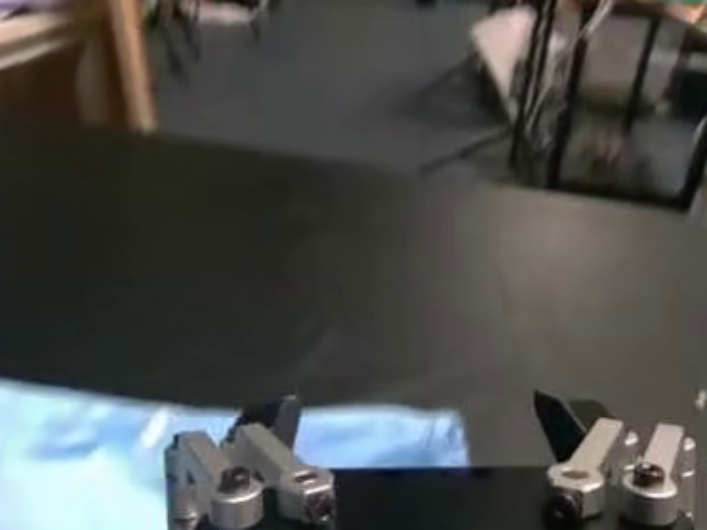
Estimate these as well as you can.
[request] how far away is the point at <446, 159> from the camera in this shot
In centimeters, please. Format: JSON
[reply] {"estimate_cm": 255.0}
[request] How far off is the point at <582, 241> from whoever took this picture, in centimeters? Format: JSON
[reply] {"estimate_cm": 50.0}
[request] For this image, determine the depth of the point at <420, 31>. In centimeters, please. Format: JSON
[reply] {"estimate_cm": 456.8}
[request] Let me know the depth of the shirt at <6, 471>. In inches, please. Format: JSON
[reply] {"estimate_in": 11.0}
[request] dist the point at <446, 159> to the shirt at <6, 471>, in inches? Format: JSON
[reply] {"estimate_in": 94.1}
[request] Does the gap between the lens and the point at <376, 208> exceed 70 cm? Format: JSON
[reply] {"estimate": false}
